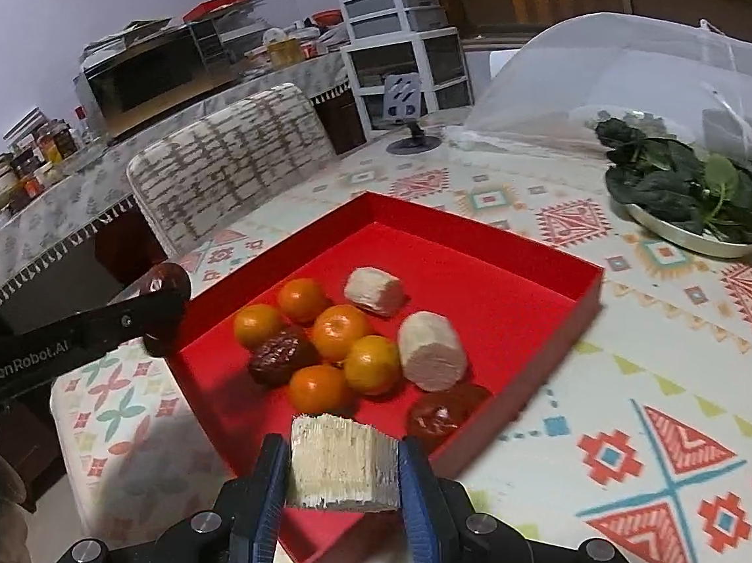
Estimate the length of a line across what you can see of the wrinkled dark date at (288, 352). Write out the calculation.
Real size: about 4.2 cm
Endpoints: (253, 377), (309, 339)
Apparent size = sqrt((309 - 253)^2 + (377 - 339)^2) = 68 px
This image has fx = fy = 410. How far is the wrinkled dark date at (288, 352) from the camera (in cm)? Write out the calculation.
Depth = focal length * real size / apparent size = 410 * 4.2 / 68 = 25.3 cm
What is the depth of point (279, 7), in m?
1.40
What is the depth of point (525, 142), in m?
0.43
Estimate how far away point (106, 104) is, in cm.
94.9
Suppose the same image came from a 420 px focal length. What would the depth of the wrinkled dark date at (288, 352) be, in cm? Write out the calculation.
Depth = focal length * real size / apparent size = 420 * 4.2 / 68 = 25.9 cm
